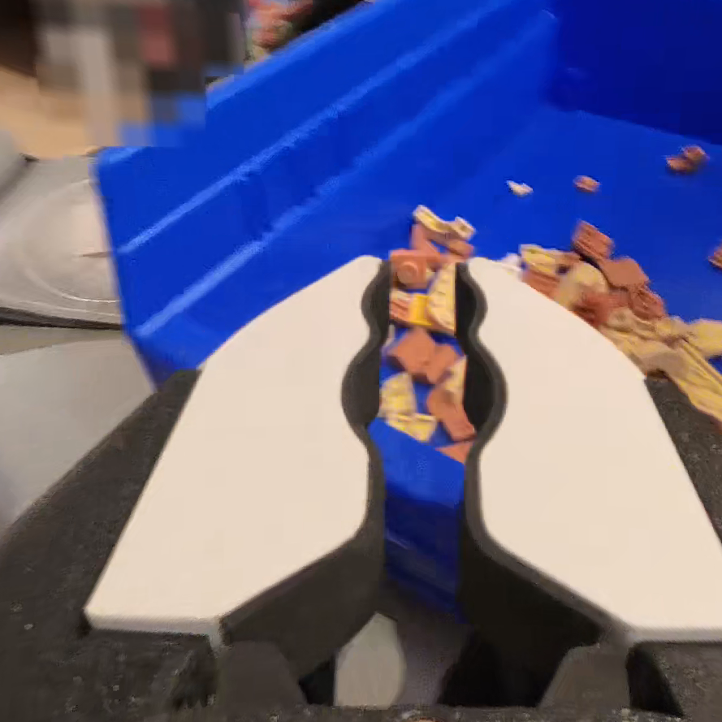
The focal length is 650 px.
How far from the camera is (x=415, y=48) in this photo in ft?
0.842

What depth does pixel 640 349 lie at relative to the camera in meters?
0.219

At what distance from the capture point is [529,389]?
0.092 metres

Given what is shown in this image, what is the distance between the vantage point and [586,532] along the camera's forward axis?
0.238ft

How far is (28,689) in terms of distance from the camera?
0.063 metres

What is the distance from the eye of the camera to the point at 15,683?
6.4 centimetres

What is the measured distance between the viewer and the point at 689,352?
22.8cm

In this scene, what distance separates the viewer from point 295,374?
0.097 metres
